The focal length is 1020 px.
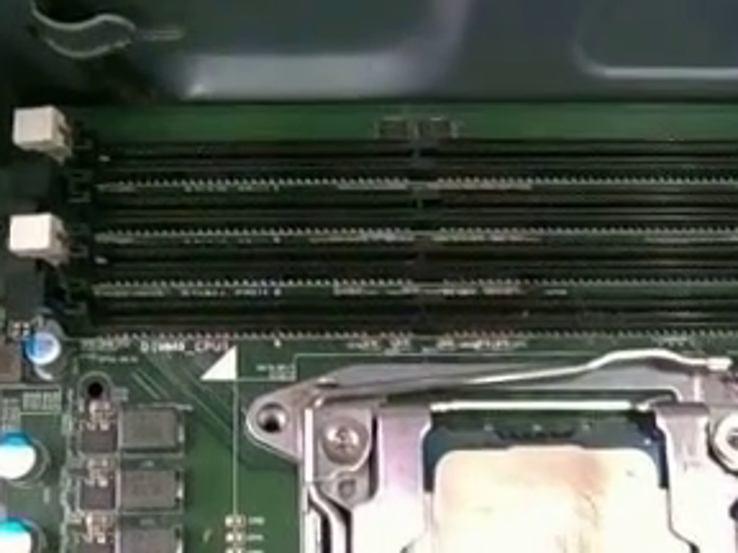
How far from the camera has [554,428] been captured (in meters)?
0.182

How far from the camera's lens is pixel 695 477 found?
0.178m

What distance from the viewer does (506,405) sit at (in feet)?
0.594

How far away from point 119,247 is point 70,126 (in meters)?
0.023

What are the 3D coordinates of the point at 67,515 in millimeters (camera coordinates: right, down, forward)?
(-53, 42, 172)

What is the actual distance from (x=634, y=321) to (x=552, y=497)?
0.125ft

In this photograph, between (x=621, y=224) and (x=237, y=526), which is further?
(x=621, y=224)

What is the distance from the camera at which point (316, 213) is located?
0.629ft

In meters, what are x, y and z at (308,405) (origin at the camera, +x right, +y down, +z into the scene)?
(-0.011, 0.023, 0.179)

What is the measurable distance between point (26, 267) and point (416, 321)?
70 millimetres

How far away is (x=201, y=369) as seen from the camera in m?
0.183

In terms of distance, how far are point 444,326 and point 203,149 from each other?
56mm

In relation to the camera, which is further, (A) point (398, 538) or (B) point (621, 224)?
(B) point (621, 224)

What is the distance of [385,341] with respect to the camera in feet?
0.613

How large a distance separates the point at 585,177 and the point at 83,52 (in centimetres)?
9.6

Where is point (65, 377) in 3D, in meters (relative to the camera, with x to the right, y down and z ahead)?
(-0.055, 0.018, 0.180)

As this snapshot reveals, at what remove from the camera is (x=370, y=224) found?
7.60 inches

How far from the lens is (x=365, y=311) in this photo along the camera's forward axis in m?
0.187

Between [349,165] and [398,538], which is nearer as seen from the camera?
[398,538]

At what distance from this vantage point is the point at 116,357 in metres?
0.182

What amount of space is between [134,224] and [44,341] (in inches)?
1.11
